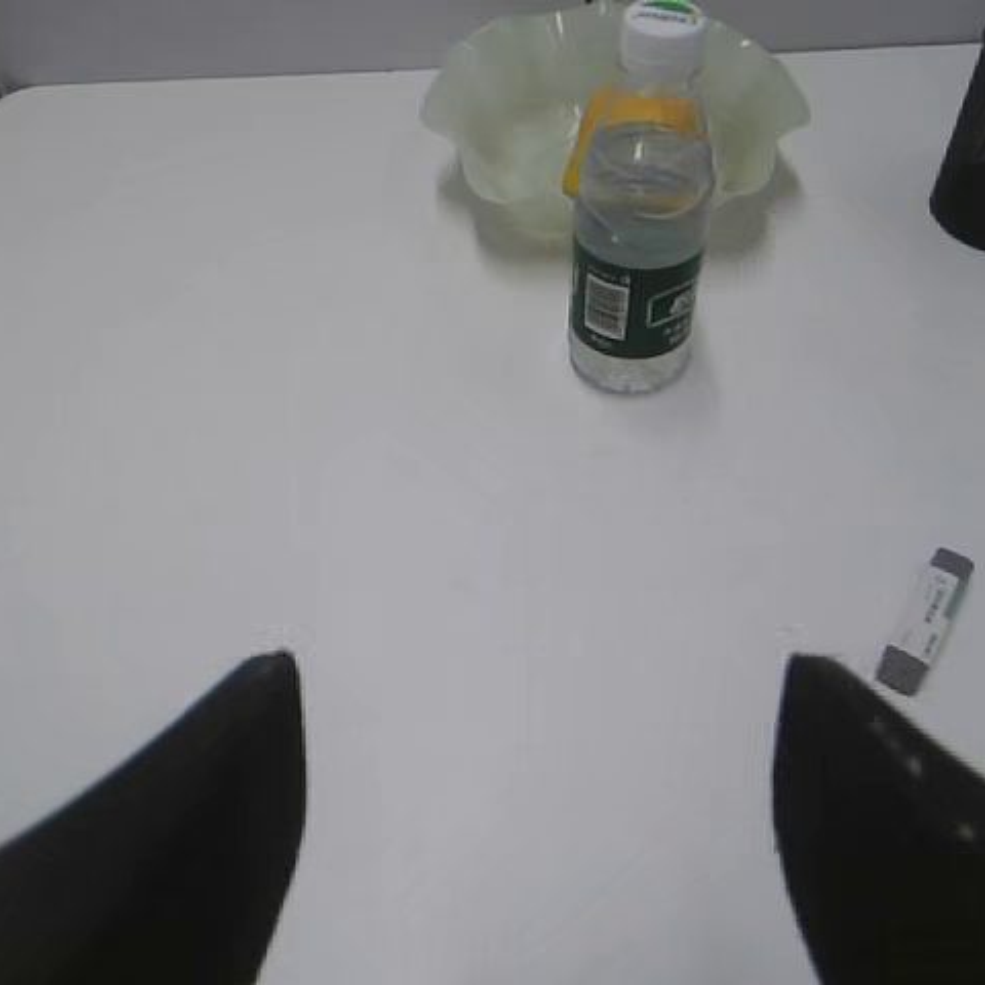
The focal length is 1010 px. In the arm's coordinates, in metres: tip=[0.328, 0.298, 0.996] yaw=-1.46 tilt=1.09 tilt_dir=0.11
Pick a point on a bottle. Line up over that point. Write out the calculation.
Bottle: at (637, 216)
Going straight down, the gripper lands: below the picture
Offset right in the picture ≈ 0.046 m
Offset up in the picture ≈ 0.290 m
Picture right, in the arm's axes = (cos(yaw), sin(yaw)) = (cos(-1.46), sin(-1.46)) = (0.111, -0.994)
Picture up, in the arm's axes = (-sin(yaw), cos(yaw)) = (0.994, 0.111)
Move = offset right · picture right + offset up · picture up = 0.046 · (0.111, -0.994) + 0.290 · (0.994, 0.111) = (0.293, -0.014) m
Goal = tip + move = (0.328, 0.298) + (0.293, -0.014) = (0.621, 0.284) m
Distance to move = √(0.293² + (-0.014)²) = 0.293 m
Lined up to begin with (within 0.02 m)? 0.293 ≥ 0.02, so no
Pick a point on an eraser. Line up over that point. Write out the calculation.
Eraser: at (928, 618)
Going straight down, the gripper lands: below the picture
Offset right in the picture ≈ 0.156 m
Offset up in the picture ≈ 0.158 m
Picture right, in the arm's axes = (cos(yaw), sin(yaw)) = (cos(-1.46), sin(-1.46)) = (0.111, -0.994)
Picture up, in the arm's axes = (-sin(yaw), cos(yaw)) = (0.994, 0.111)
Move = offset right · picture right + offset up · picture up = 0.156 · (0.111, -0.994) + 0.158 · (0.994, 0.111) = (0.174, -0.138) m
Goal = tip + move = (0.328, 0.298) + (0.174, -0.138) = (0.502, 0.160) m
Distance to move = √(0.174² + (-0.138)²) = 0.222 m
Lined up to begin with (within 0.02 m)? 0.222 ≥ 0.02, so no
